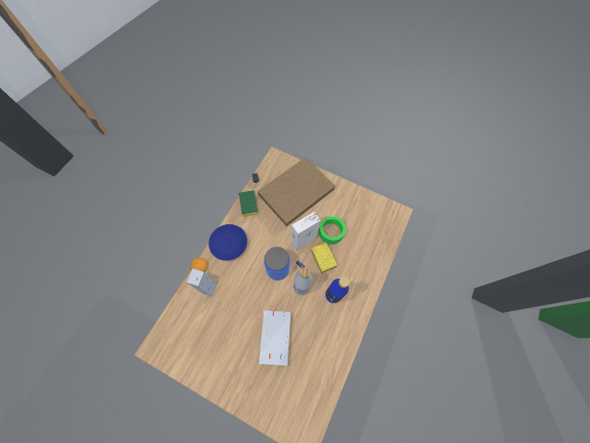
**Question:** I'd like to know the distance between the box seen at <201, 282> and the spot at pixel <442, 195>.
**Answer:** Estimated: 1.79 meters.

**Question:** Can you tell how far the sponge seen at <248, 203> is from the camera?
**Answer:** About 1.22 meters from the camera.

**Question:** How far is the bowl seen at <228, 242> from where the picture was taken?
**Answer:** I'd say 1.19 meters.

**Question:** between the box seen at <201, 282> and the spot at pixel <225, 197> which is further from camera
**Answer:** The spot at pixel <225, 197> sits farther back.

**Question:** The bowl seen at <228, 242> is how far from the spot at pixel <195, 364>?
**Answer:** Looks like 0.43 meters.

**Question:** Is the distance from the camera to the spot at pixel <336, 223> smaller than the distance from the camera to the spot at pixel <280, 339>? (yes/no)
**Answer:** No

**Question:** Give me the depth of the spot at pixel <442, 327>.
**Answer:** About 1.78 meters.

